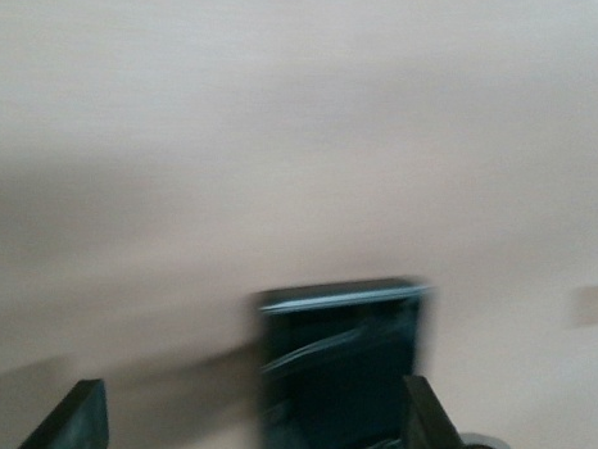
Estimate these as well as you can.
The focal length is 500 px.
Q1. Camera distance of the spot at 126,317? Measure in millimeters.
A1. Roughly 184 millimeters from the viewpoint.

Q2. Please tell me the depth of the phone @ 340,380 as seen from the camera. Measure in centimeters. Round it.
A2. Close to 21 centimeters.

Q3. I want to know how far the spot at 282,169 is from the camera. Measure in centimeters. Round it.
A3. I'd estimate 20 centimeters.

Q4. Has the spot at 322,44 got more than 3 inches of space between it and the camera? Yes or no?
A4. Yes.

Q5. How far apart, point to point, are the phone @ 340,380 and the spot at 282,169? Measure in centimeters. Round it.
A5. Close to 9 centimeters.

